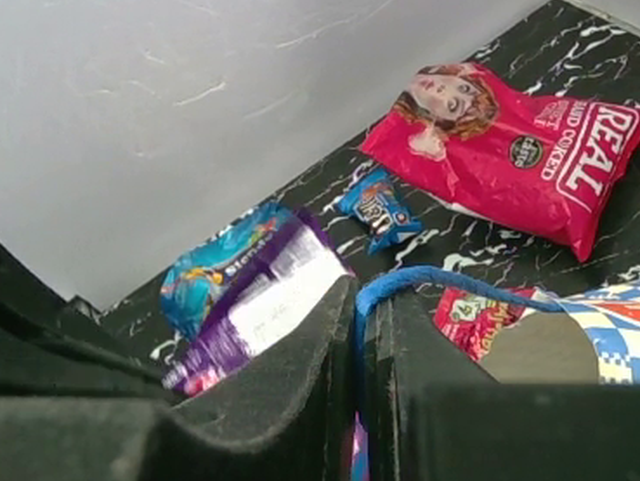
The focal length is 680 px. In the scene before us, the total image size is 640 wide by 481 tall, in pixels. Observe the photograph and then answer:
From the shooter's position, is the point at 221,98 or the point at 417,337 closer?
the point at 417,337

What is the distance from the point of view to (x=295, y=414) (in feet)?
0.255

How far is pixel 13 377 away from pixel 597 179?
0.486 metres

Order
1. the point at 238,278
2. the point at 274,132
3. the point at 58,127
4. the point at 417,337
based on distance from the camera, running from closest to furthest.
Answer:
1. the point at 417,337
2. the point at 238,278
3. the point at 58,127
4. the point at 274,132

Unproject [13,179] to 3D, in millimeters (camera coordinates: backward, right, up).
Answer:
(-751, -318, 64)

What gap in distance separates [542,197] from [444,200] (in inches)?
3.86

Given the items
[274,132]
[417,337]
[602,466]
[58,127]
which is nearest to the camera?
[602,466]

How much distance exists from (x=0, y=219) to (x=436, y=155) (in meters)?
0.470

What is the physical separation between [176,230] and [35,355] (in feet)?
1.866

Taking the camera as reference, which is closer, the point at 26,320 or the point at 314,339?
the point at 314,339

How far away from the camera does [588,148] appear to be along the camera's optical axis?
596 millimetres

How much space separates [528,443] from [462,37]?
879 millimetres

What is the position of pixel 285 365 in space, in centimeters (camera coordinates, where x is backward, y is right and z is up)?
(-9.7, -0.5, -1.7)

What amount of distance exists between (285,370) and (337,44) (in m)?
0.744

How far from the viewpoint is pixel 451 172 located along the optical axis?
2.120ft

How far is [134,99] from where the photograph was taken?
2.454ft

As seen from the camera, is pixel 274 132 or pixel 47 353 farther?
pixel 274 132

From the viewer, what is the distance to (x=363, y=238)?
728 millimetres

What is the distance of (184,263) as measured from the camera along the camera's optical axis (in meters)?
0.725

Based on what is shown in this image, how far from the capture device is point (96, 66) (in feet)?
2.340

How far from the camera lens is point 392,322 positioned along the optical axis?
0.115 metres

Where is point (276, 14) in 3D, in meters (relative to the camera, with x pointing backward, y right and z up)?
(-0.748, -0.047, 0.247)

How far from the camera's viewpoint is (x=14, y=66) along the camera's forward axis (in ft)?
2.249
